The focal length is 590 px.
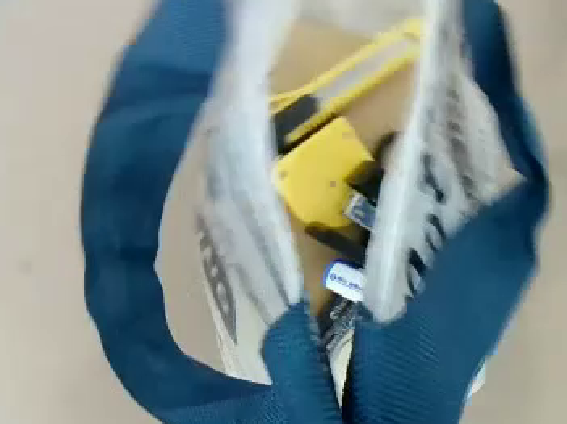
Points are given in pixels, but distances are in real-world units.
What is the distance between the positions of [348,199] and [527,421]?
226mm

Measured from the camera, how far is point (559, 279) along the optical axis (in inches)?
15.75

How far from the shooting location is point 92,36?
40.8 cm

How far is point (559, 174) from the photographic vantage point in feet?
1.30

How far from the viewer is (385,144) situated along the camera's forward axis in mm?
401

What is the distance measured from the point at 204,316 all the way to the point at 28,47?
0.808ft

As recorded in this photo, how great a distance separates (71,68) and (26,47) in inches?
1.77

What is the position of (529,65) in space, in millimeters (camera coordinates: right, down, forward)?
(175, -112, 393)

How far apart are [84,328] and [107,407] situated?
2.53 inches

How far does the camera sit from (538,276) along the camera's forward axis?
15.78 inches

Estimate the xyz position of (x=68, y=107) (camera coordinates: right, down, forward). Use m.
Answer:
(-0.160, -0.080, 0.412)

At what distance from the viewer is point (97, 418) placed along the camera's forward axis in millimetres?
426

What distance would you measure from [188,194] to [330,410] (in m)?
0.31

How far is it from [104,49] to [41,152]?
0.289 ft

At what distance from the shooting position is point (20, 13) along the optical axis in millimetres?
409

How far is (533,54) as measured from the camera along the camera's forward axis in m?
0.39

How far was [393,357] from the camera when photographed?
0.387 feet

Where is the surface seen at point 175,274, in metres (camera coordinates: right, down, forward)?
(-0.078, 0.044, 0.415)
